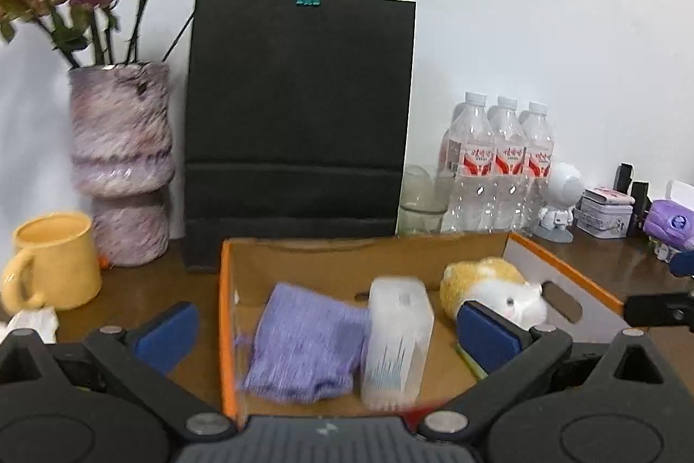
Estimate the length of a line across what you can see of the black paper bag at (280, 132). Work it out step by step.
Real size ≈ 25.3 cm
Opposite edges: (185, 126), (405, 140)
Apparent size = sqrt((405 - 185)^2 + (140 - 126)^2) = 220 px
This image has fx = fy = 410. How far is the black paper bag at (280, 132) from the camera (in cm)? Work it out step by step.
Distance from the camera = focal length * real size / apparent size = 410 * 25.3 / 220 = 47.1 cm
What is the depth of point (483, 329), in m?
0.119
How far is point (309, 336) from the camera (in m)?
0.339
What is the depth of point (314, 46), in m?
0.435
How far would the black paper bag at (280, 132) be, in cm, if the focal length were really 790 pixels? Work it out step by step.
Distance from the camera = focal length * real size / apparent size = 790 * 25.3 / 220 = 90.8 cm
